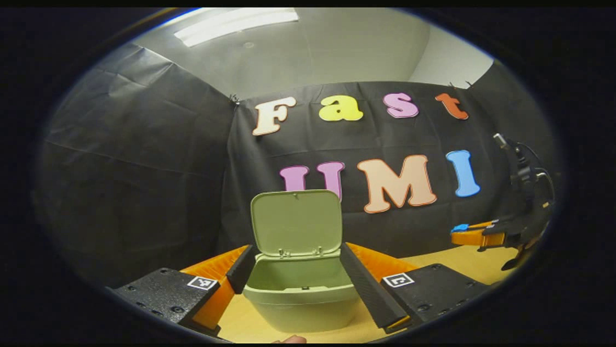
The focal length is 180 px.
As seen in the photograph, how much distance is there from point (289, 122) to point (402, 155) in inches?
24.45

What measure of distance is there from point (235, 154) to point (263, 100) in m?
0.461

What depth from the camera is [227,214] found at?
2.779ft

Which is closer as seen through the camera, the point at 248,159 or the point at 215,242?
the point at 215,242

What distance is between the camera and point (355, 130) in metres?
0.800

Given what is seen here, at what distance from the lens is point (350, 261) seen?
0.117 metres

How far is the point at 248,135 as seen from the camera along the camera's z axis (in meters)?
0.975

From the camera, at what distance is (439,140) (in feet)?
2.125

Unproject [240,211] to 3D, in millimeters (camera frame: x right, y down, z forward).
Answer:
(-359, 231, 852)

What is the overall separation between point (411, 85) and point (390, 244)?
1.000 m

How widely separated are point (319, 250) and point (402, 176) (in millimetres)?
550

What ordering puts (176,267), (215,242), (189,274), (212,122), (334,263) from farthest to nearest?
(212,122) > (215,242) > (176,267) > (334,263) > (189,274)

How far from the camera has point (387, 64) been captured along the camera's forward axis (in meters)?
1.554

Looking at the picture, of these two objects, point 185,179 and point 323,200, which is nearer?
point 323,200

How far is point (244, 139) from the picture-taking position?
968 millimetres

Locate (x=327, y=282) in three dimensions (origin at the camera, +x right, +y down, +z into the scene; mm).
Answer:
(52, 297, 338)

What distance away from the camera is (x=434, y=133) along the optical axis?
26.18 inches

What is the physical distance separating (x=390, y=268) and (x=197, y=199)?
819mm

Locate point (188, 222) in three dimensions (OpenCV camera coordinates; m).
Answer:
(-0.516, 0.241, 0.591)

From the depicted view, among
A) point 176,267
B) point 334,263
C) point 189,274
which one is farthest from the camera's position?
point 176,267

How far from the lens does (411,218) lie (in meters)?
0.653

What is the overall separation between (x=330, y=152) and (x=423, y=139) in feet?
1.546

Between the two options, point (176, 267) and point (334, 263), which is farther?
point (176, 267)
